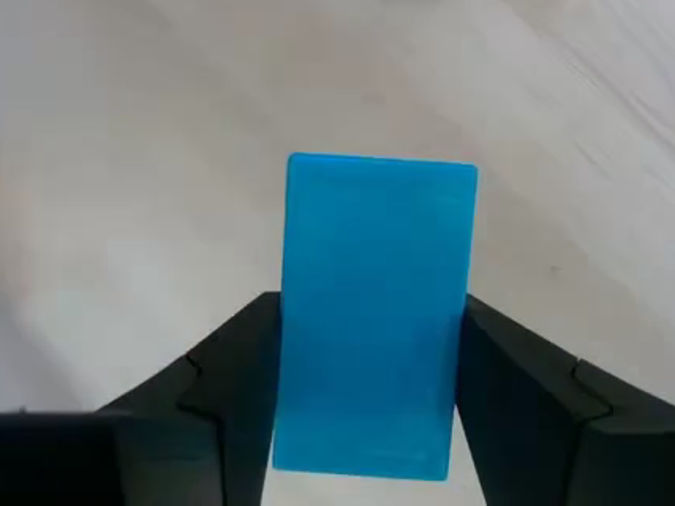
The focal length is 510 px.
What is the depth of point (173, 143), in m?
0.211
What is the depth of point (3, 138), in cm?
22.4
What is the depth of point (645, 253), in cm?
18.4
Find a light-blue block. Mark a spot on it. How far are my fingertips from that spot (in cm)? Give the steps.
Where the fingertips would meet: at (362, 316), depth ≈ 11.0 cm
Light-blue block: at (378, 211), depth ≈ 9.5 cm
Ahead = object depth − fingertip depth = 9.5 − 11.0 = -1.5 cm
Right of the fingertips ≈ 0.2 cm
Down from the fingertips ≈ -2.2 cm
Distance = √(ahead² + right² + down²) = √((-1.5)² + 0.2² + (-2.2)²) = 2.7 cm
